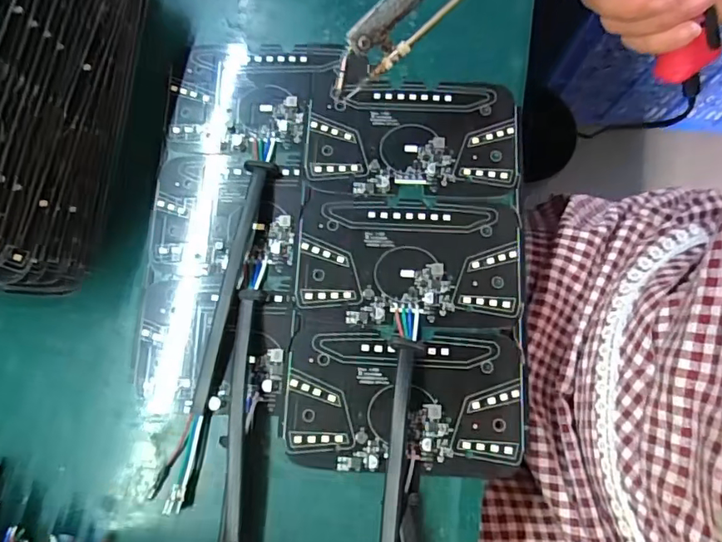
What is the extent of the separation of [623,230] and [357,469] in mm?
288

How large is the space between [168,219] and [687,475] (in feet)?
1.056

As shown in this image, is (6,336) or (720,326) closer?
(720,326)

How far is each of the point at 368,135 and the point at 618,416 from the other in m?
0.243

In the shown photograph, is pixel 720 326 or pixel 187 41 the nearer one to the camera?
pixel 720 326

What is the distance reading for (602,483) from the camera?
354 mm

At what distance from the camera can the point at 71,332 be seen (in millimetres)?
307

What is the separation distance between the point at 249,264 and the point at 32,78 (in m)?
0.144

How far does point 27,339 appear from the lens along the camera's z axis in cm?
30.6

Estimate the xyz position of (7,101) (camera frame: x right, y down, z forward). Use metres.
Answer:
(-0.171, -0.082, 0.254)

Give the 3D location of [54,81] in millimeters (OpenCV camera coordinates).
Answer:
(-161, -99, 276)

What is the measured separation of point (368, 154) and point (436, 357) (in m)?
0.131

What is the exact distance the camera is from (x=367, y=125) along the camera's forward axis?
33.4cm

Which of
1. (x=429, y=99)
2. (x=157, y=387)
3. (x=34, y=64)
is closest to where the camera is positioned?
(x=34, y=64)

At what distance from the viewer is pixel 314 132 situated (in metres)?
0.333

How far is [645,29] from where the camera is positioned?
27.4 cm

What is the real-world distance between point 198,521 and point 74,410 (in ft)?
0.308

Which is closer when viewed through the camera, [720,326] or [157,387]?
[720,326]

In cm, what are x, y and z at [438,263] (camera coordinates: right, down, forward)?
(4.6, -0.5, 31.0)

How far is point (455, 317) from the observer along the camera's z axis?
30.3cm

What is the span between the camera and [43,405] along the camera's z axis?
298mm

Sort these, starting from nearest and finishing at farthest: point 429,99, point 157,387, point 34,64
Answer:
point 34,64 < point 157,387 < point 429,99

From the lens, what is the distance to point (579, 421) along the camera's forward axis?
383 millimetres
